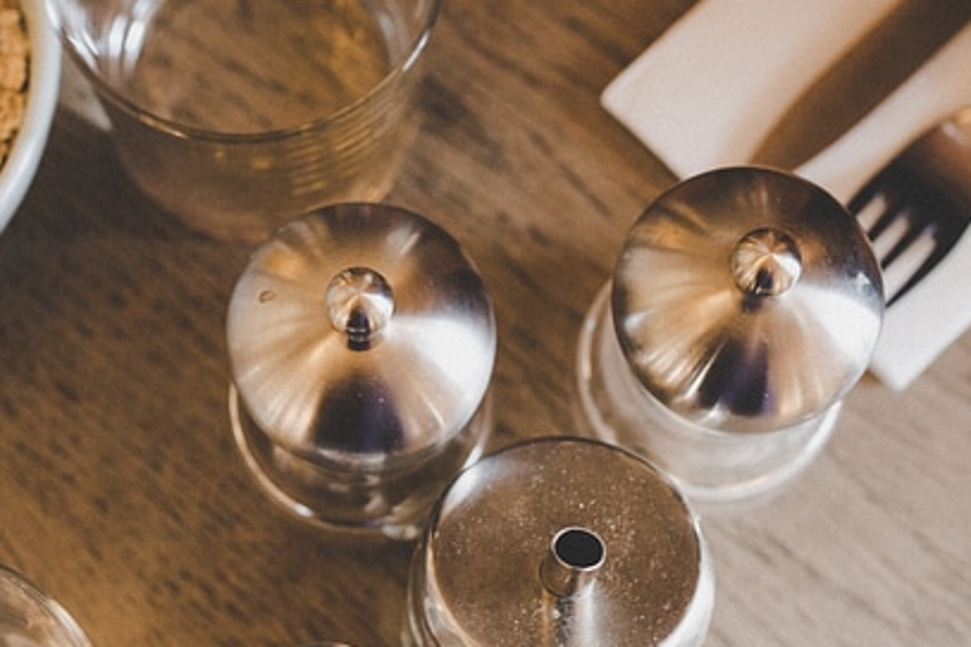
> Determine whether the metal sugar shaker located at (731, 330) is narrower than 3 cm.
No
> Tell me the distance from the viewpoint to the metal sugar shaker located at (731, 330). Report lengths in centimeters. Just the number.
42.9
